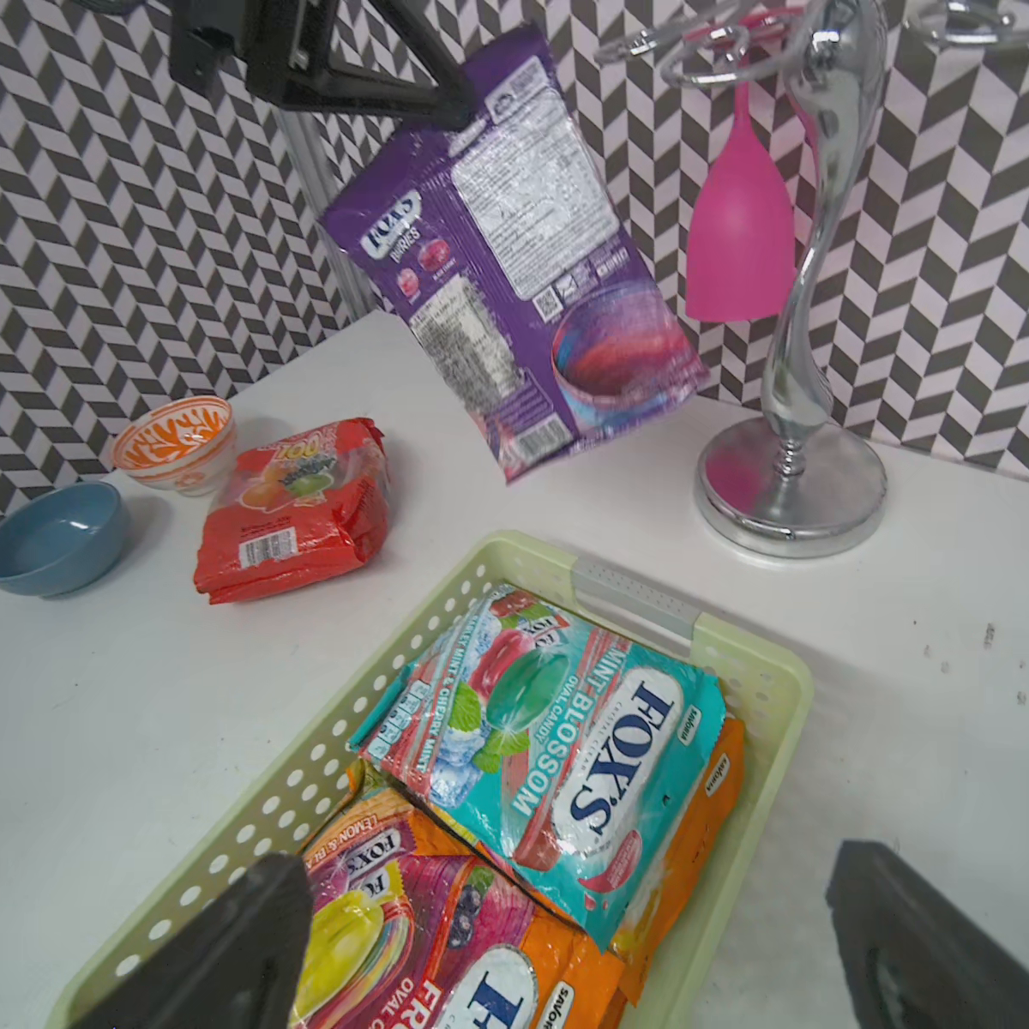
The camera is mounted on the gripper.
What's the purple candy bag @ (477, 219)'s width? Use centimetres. approx. 12.8 cm
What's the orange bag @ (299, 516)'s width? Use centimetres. approx. 15.4 cm
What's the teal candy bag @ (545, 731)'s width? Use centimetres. approx. 15.6 cm
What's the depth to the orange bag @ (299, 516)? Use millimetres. approx. 457 mm
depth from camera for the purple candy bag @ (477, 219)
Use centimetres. approx. 30.6 cm
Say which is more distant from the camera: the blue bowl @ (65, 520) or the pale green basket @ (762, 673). the blue bowl
